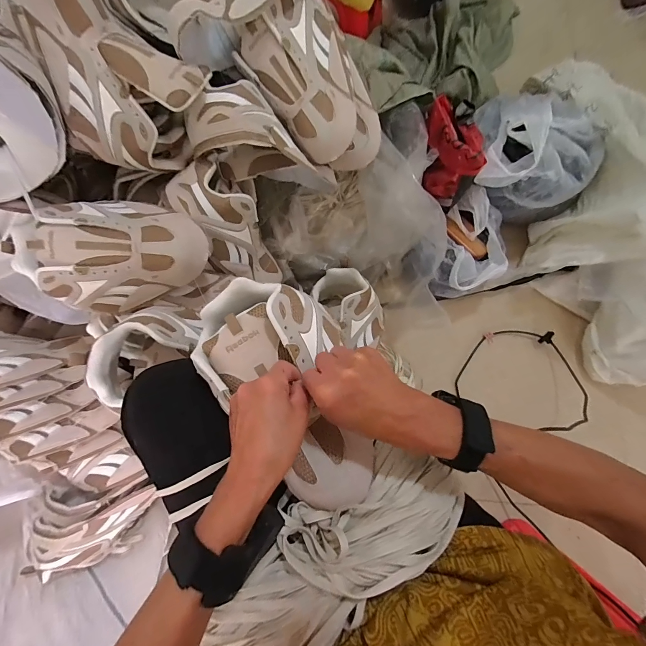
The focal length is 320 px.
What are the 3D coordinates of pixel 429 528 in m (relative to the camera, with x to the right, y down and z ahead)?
(0.100, 0.192, 0.303)

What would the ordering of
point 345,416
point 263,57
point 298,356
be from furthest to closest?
point 263,57 → point 298,356 → point 345,416

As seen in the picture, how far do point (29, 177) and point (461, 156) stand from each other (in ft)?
2.305

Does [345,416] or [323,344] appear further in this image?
[323,344]

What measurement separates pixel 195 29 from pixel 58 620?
884 mm

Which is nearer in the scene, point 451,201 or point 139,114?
point 139,114

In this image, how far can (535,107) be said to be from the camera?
60.6 cm

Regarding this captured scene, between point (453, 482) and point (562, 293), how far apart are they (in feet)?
2.006

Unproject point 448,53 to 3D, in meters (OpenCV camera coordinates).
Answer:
(0.316, -0.678, 0.817)

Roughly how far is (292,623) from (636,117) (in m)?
0.995

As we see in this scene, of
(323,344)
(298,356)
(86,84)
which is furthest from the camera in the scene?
(86,84)

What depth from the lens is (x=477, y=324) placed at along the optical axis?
0.772 meters

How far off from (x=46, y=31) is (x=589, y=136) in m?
0.891

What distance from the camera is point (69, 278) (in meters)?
0.434

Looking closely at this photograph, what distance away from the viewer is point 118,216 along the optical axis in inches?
18.03

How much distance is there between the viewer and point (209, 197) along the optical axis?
47.2cm

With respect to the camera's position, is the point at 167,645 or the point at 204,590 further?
the point at 204,590

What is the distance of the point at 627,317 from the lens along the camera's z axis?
25.16 inches

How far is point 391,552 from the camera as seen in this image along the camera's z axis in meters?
0.293

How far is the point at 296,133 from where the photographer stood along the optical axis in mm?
512

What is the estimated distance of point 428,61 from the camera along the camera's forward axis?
2.612ft

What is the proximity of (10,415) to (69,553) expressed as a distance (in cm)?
23.0

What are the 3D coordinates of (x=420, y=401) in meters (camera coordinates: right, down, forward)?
(0.085, 0.068, 0.281)
